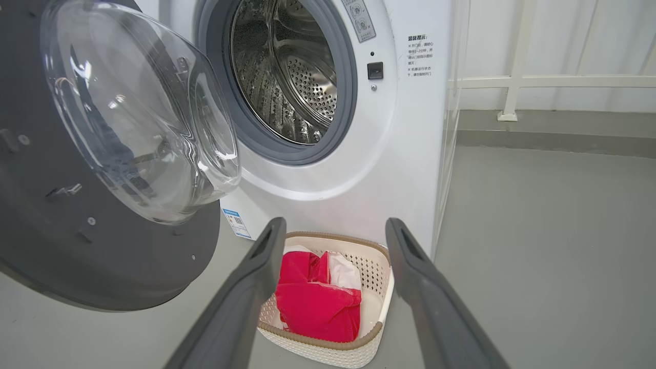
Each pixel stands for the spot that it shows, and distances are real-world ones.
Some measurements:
1. How far are the spot at 354,197 and the spot at 121,73 from each other?
That's roughly 35.8 cm.
2. Which is the far one, the spot at 393,210 or the spot at 545,16?
The spot at 545,16 is further away.
3. Judge whether the spot at 121,73 lies more than 16 cm away from the camera. Yes or no?
yes
4. Between the spot at 322,151 and the spot at 545,16, what's the distance?
roughly 90.1 cm
